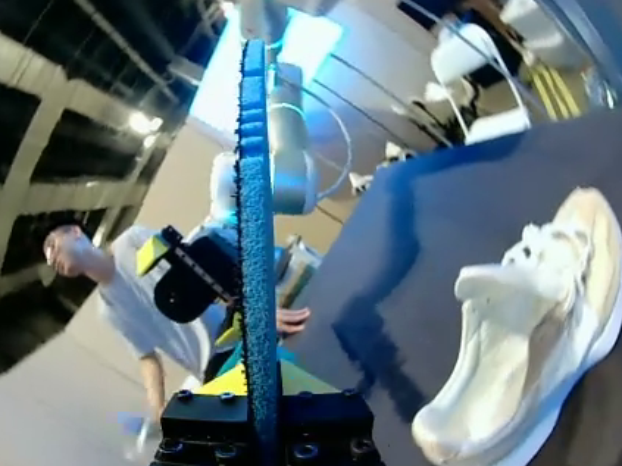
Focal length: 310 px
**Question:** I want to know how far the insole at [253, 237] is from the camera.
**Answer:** Somewhere near 7.3cm.

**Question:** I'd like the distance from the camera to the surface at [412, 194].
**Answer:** The depth is 74.2cm.

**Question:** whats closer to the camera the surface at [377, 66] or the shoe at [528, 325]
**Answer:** That's the shoe at [528, 325].

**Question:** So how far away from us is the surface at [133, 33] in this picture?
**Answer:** The camera is 315.5cm from the surface at [133, 33].

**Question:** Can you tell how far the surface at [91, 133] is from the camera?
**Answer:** It's about 363.7cm away.

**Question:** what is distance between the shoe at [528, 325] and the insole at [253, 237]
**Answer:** About 27.4cm.

